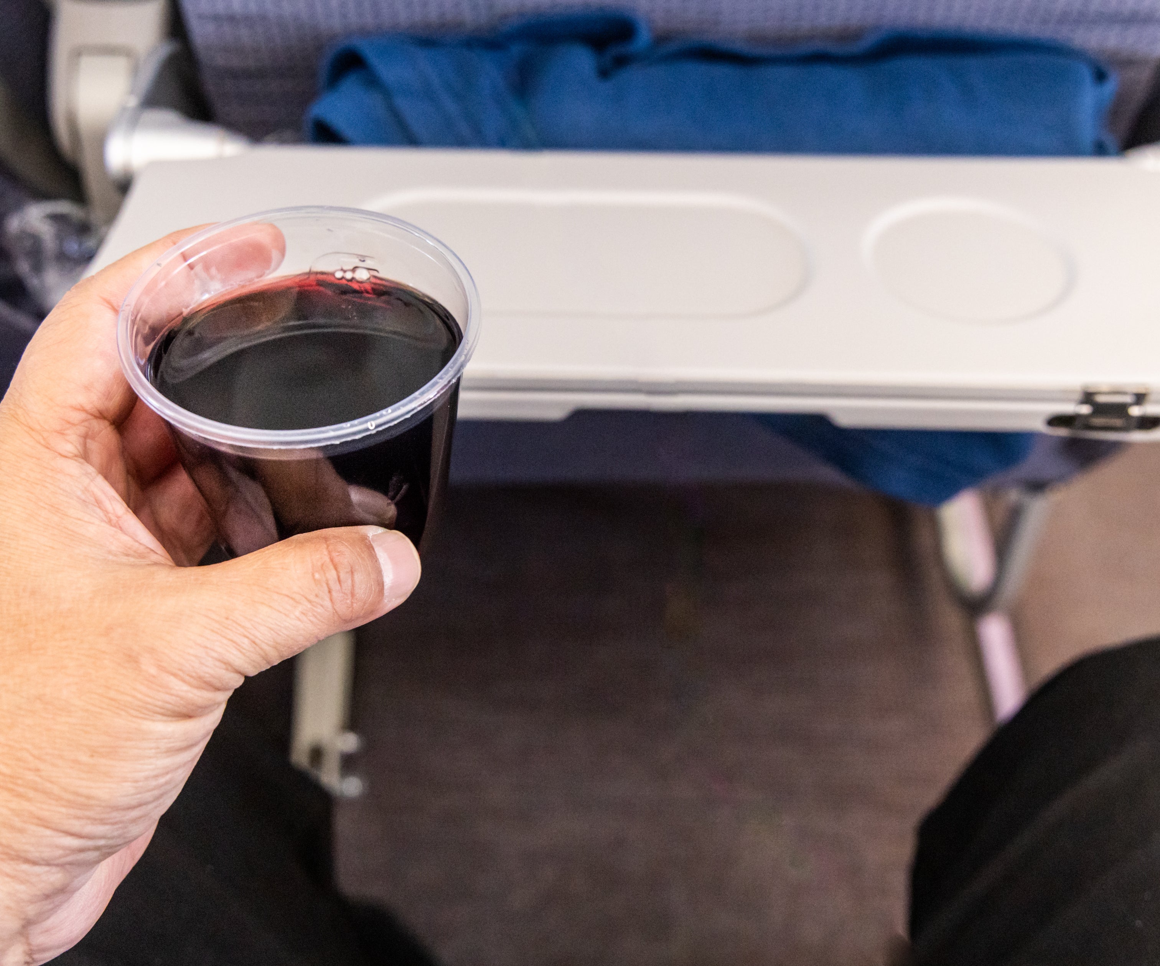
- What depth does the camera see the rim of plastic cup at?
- Approximately 29.4 cm
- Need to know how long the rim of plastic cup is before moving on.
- Approximately 8.2 cm
